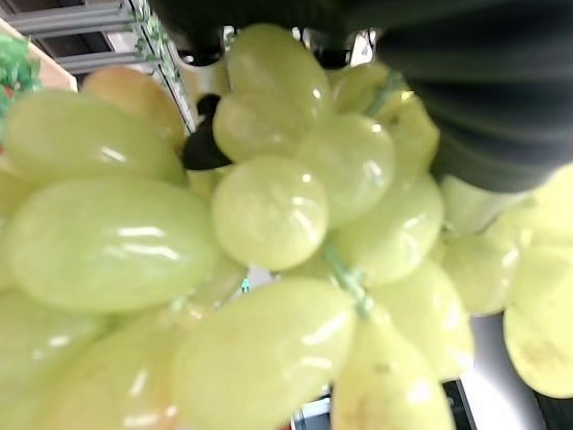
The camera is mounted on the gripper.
The point at column 280, row 73 to the point at column 199, row 24, how far? Report lengths in centimeters. No need to be exact. Leave out the unit.
2

How far away from the viewer does the point at column 264, row 166 sit? Report lengths in centimeters. No need to be exact. Leave out the unit.
6

How far does the camera sit from the point at column 352, row 371? Report lengths in centimeters. No need to be exact. Leave out the unit.
6

Give me the depth of the point at column 372, row 426. Report lengths in centimeters. No need to be exact. Leave out the unit.
6

